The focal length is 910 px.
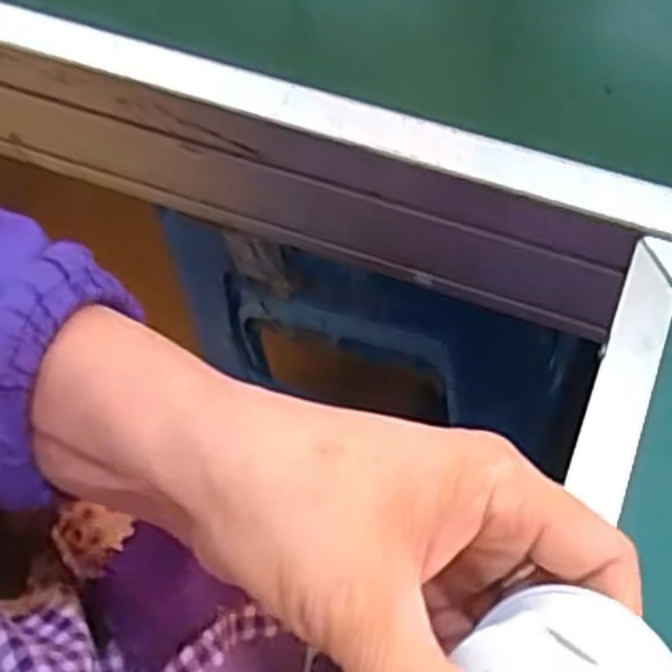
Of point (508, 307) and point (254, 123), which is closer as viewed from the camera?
point (254, 123)

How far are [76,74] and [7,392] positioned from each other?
21.0 cm

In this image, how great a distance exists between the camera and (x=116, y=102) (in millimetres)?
431

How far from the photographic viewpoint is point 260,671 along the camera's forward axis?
1.241ft

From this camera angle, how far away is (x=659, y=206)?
13.54 inches

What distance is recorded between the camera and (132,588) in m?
0.358

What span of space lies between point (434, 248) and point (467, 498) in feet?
0.743

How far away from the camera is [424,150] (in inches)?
14.72

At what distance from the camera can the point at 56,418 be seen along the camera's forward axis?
0.270 metres

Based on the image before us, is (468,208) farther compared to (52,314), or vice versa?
(468,208)

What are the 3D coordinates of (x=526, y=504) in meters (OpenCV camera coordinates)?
(0.048, 0.042, 0.229)

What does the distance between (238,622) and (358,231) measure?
0.619ft

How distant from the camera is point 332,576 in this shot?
0.218m

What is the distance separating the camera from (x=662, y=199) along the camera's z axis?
0.345m

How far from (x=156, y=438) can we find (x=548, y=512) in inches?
3.98

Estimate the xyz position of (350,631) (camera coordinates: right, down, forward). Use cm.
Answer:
(0.4, 6.5, 21.6)

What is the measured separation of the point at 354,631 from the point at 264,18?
428 millimetres

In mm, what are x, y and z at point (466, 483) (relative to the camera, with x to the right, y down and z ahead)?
(33, 36, 232)

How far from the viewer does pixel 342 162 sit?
1.300 feet

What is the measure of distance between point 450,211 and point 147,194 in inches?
8.03

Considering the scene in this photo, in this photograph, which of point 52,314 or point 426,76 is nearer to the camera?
point 52,314

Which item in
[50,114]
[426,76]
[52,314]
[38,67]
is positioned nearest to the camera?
[52,314]

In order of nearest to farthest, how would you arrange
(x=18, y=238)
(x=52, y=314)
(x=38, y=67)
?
(x=52, y=314)
(x=18, y=238)
(x=38, y=67)
